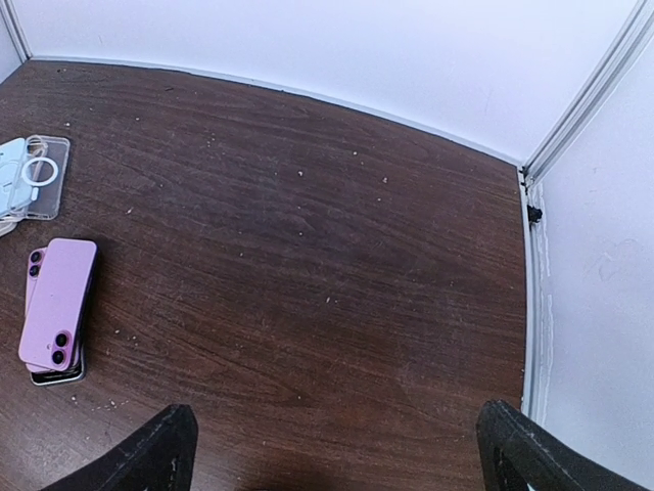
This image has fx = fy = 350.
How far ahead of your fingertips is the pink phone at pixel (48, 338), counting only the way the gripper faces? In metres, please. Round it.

0.13 metres.

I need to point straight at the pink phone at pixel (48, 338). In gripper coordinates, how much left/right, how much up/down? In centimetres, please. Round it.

Left: 29 centimetres, down: 10 centimetres.

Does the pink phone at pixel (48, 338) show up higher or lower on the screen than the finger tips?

Higher.

